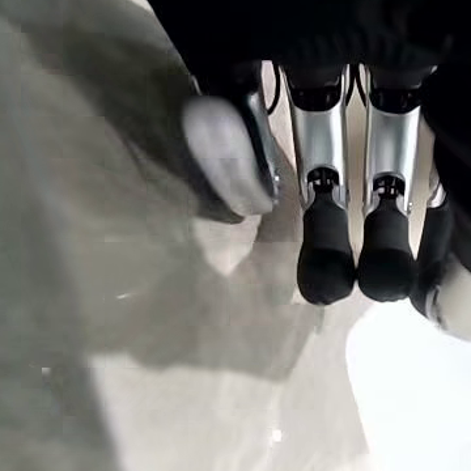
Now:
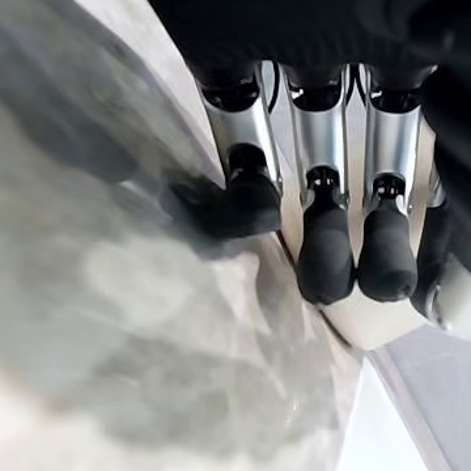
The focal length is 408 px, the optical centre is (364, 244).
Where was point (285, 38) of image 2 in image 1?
on the gripper
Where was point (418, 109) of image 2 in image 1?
on the gripper
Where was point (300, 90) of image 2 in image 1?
on the gripper
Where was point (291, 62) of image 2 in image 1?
on the gripper
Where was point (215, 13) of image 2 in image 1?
on the gripper
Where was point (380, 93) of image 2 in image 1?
on the gripper
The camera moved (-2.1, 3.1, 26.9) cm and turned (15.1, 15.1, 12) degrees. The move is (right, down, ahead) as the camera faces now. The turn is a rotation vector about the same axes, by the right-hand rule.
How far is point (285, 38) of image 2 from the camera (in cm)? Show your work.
Same point in image 1: it moves with the camera, so can't triangulate
Depth by eye ≈ 7.0 cm
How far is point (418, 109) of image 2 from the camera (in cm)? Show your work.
Same point in image 1: it moves with the camera, so can't triangulate
Depth by eye ≈ 12.3 cm
